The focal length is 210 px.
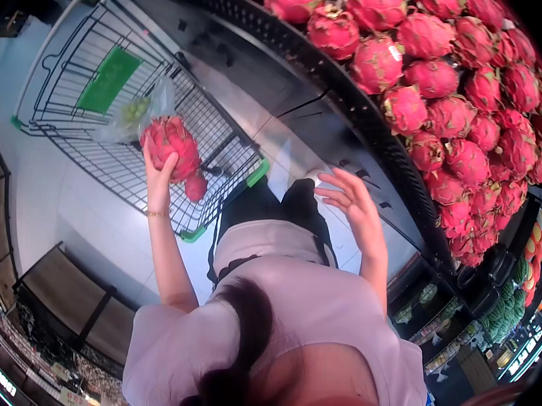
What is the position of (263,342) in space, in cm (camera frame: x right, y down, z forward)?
(-0.4, 12.2, 15.3)

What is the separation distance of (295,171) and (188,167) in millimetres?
962

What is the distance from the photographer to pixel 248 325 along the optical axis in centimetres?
16.1

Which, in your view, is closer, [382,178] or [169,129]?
[169,129]

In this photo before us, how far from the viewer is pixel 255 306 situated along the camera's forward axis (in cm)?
17.5

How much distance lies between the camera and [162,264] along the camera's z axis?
1.109 feet

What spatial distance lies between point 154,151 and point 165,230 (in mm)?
150

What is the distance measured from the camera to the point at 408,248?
136.5 centimetres

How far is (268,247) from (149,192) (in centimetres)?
24.8

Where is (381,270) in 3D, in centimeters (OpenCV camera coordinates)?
(17.6, 10.4, 28.5)

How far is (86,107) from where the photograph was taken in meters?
0.464

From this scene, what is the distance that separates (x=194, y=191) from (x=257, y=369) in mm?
687

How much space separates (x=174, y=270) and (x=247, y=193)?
1.371ft

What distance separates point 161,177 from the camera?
329 mm

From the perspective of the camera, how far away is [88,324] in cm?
91.1

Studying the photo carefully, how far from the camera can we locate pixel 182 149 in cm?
33.0

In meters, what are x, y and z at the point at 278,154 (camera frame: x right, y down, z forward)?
(0.047, -0.286, 1.200)

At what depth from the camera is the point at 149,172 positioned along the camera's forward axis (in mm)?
338

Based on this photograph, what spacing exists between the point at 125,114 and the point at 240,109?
2.032 feet
